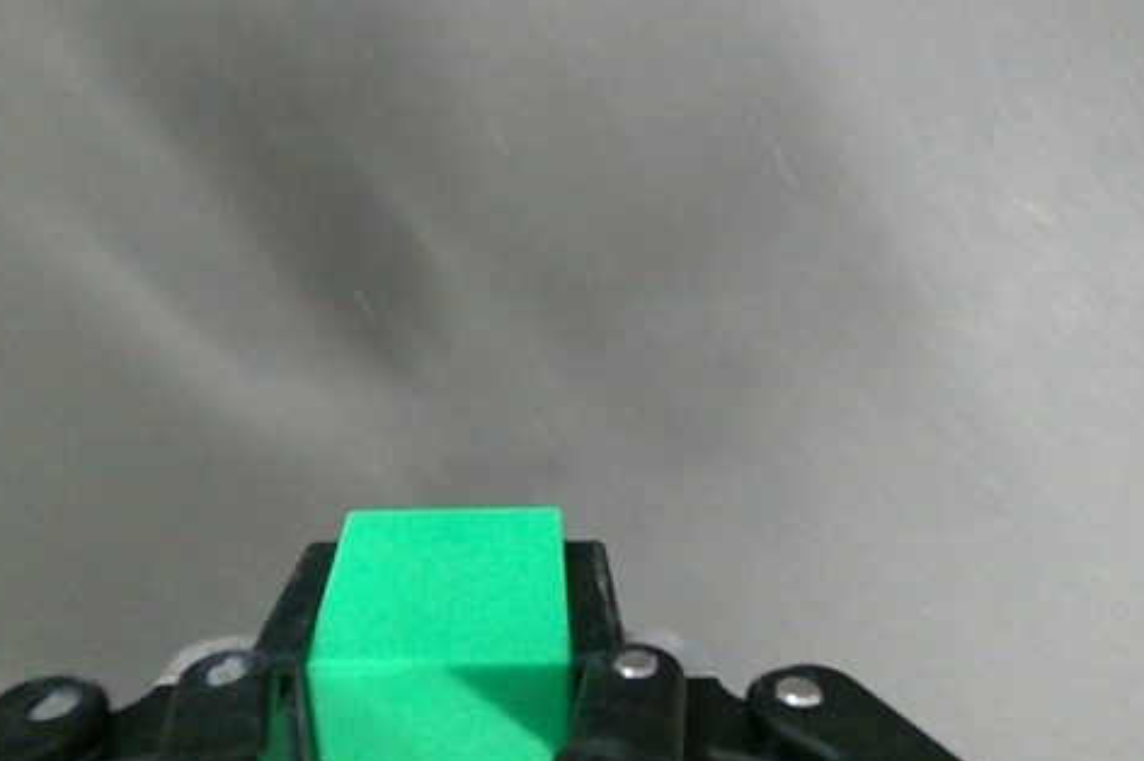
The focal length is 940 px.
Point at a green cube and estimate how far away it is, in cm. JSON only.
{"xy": [442, 657], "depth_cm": 12.1}
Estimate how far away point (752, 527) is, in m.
0.220
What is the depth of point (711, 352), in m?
0.199
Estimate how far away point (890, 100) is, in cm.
17.2
